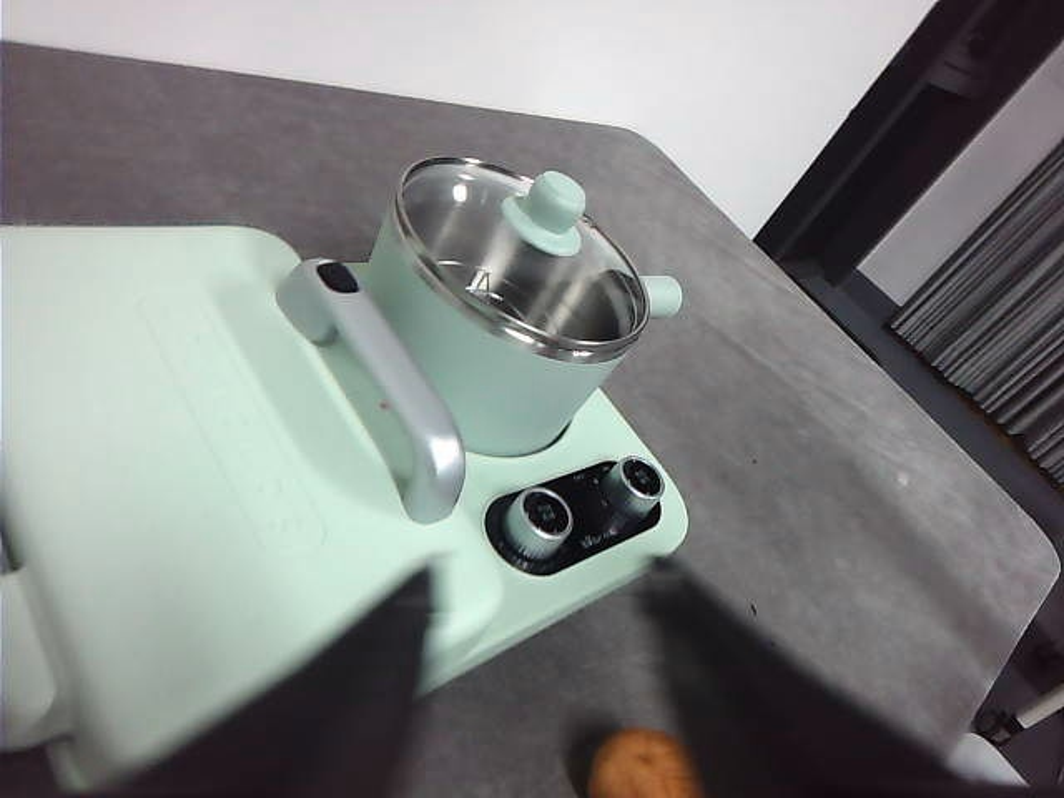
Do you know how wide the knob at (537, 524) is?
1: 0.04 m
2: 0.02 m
1
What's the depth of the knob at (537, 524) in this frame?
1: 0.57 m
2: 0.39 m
2
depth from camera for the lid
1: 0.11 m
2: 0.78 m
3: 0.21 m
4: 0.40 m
4
